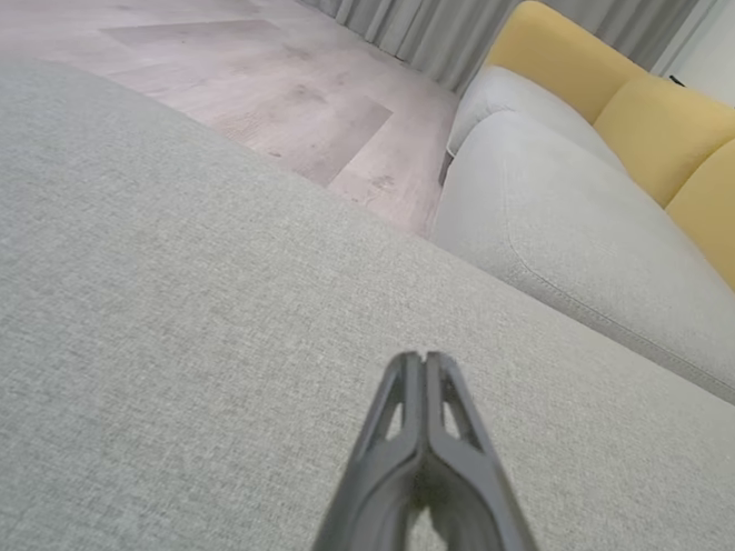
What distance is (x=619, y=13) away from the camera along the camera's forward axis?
10.454ft

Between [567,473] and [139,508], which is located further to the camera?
[567,473]

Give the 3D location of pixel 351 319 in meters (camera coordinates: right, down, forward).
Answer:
(-0.007, 0.022, 0.267)

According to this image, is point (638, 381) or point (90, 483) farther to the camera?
point (638, 381)

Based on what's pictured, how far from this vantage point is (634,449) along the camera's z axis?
11.01 inches

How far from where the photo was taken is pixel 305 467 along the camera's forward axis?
0.603 feet

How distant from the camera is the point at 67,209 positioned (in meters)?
0.250

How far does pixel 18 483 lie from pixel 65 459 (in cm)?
1.3

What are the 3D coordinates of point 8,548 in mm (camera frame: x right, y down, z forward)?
(-87, 66, 132)

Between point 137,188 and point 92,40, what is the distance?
1.398 m

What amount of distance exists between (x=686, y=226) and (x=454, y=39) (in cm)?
243.8

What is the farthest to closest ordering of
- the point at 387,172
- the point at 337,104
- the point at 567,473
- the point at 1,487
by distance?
1. the point at 337,104
2. the point at 387,172
3. the point at 567,473
4. the point at 1,487

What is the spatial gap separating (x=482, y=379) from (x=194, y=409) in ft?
0.478

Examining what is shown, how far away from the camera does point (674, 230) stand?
1.138 m

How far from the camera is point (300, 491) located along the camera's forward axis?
0.175m

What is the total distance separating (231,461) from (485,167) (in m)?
0.917

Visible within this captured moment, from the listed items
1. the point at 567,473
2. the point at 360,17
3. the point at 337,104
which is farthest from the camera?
the point at 360,17

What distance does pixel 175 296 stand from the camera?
0.748 feet

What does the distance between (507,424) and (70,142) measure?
0.874 feet

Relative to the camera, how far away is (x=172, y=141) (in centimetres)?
36.2

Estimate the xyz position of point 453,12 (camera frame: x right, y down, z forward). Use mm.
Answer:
(519, -1574, 3357)

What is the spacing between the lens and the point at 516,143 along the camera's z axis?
3.634ft

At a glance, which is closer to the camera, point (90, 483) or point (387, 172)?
point (90, 483)
